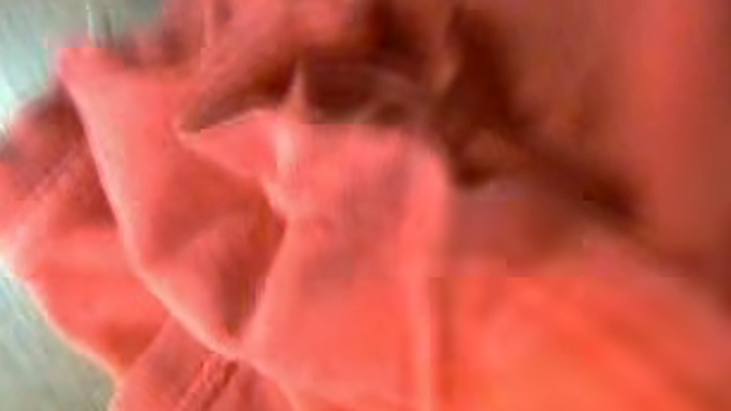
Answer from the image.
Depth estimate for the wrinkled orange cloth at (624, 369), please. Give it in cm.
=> 15.5 cm from the camera.
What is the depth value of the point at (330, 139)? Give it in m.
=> Around 0.166 m.
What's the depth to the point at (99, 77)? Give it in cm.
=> 19.4 cm.
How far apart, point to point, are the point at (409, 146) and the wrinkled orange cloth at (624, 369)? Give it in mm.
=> Roughly 64 mm in a straight line.
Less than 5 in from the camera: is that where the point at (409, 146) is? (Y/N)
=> N
